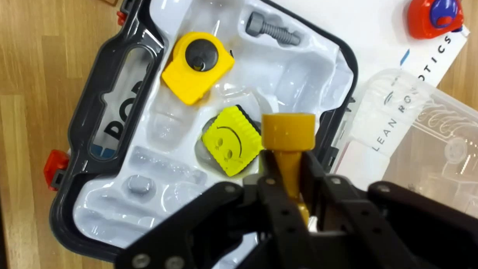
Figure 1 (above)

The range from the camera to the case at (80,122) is 9.7 inches.
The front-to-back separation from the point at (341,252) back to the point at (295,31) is 7.7 inches.
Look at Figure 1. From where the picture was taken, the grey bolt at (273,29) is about 10.8 inches away.
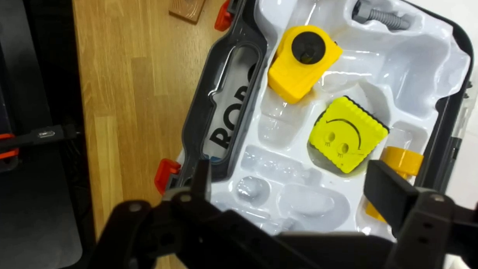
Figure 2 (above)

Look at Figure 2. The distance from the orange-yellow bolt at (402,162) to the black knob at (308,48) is 5.1 inches.
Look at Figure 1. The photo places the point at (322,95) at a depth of 12.1 inches.
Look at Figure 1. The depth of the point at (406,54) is 14.9 inches.
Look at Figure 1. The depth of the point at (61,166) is 9.9 inches.
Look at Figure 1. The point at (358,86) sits 12.6 inches from the camera.
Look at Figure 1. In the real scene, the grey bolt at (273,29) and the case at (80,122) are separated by 7.7 inches, point to point.
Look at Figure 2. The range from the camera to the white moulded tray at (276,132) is 10.2 inches.
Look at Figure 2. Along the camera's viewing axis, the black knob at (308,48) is 9.9 inches out.
